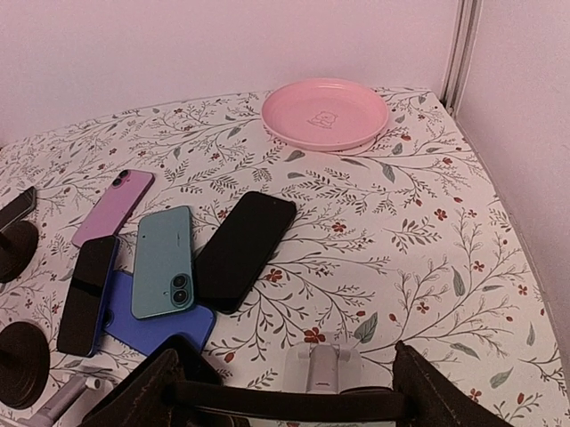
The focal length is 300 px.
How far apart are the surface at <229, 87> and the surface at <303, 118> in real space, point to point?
17.9 centimetres
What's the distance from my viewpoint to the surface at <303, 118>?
46.5 centimetres
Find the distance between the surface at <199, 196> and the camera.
38.3 centimetres
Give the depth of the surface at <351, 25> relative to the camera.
44.2 centimetres
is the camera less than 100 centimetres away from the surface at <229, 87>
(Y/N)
Y
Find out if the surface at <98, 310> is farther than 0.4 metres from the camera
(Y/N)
N
